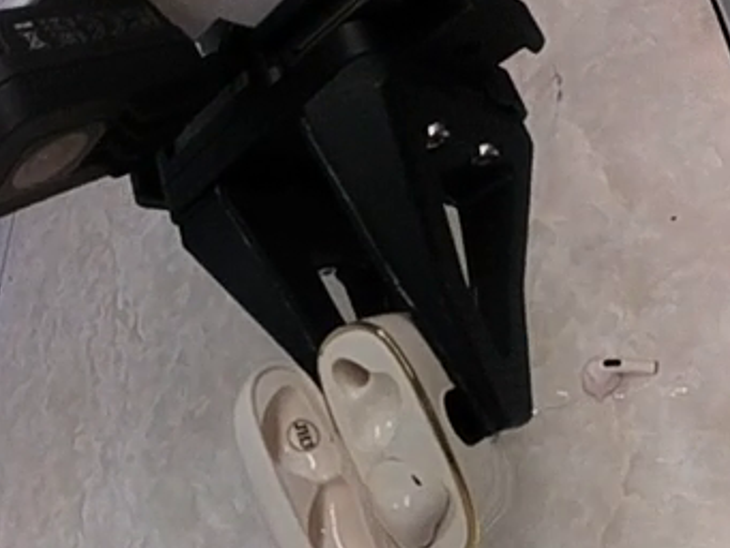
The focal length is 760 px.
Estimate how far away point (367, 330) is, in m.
0.149
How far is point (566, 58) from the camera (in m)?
0.394
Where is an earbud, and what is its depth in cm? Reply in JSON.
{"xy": [409, 497], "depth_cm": 14.4}
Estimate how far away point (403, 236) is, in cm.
14.7
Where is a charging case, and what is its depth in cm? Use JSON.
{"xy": [315, 442], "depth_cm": 16.2}
